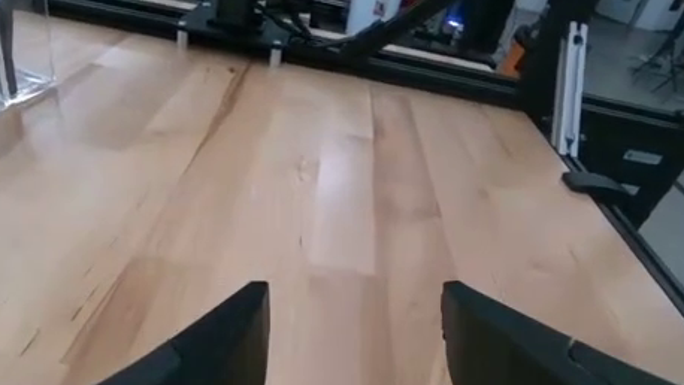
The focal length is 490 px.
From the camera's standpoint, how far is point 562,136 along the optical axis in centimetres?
52.3

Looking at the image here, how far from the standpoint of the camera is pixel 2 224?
0.816 ft

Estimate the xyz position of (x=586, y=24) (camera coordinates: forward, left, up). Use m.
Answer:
(0.553, -0.265, 0.182)

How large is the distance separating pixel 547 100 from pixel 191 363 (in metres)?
0.592

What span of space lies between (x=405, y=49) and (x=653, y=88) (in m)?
3.641

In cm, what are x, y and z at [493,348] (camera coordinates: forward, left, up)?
(8.1, -2.5, -2.6)

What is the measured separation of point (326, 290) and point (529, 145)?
1.117 feet

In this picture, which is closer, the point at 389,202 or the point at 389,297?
the point at 389,297

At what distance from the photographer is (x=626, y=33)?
437.8cm

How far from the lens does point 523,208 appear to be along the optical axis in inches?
15.65

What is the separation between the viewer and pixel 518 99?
0.597m

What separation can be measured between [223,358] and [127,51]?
0.507 m

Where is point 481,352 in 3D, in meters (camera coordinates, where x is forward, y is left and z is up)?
(0.085, -0.024, -0.028)

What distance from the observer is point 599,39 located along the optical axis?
444.1 centimetres

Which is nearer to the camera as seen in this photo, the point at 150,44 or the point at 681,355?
the point at 681,355

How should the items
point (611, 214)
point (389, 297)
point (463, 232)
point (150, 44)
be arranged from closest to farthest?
point (389, 297) → point (463, 232) → point (611, 214) → point (150, 44)

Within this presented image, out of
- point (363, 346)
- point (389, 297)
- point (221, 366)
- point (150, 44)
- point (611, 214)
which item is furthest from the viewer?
point (150, 44)

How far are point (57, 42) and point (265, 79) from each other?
0.213m

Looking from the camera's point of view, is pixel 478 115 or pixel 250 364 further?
pixel 478 115

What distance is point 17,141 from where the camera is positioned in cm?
32.0

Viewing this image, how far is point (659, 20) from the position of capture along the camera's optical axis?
4205mm

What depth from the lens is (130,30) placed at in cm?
55.6

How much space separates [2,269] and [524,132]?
50.3 centimetres
